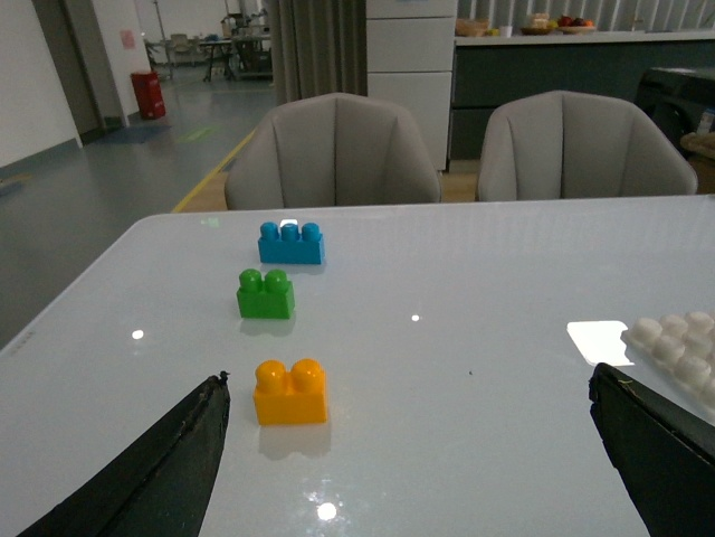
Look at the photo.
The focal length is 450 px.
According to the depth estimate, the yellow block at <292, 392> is 15.6 inches from the camera.
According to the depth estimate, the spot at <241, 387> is 18.1 inches from the camera.
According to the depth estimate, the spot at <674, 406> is 3.2 inches from the camera.
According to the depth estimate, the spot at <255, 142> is 39.5 inches from the camera.
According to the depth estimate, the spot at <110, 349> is 20.7 inches from the camera.
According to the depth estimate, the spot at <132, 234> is 32.4 inches from the camera.
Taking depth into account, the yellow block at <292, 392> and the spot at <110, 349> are 10.7 inches apart.
